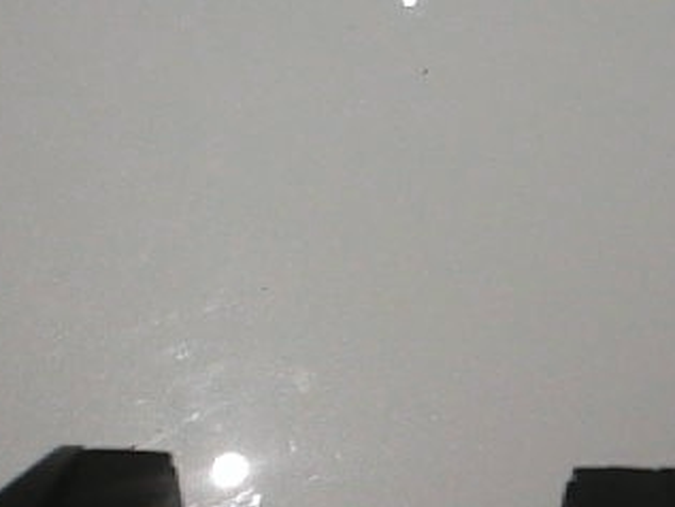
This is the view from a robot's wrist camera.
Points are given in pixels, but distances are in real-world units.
direct distance the spot at column 386, row 384–the spot at column 173, row 118	7.6 inches
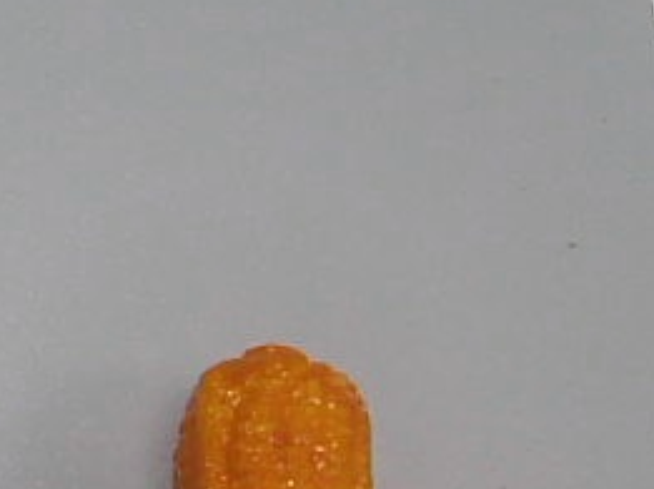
direct distance the spot at column 507, row 136–the spot at column 364, row 264	2.7 inches
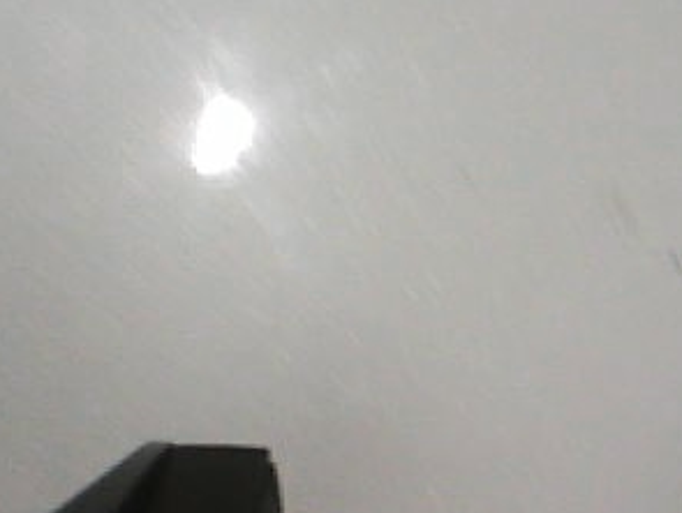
direct distance the spot at column 375, row 366–the spot at column 509, row 31	3.4 inches
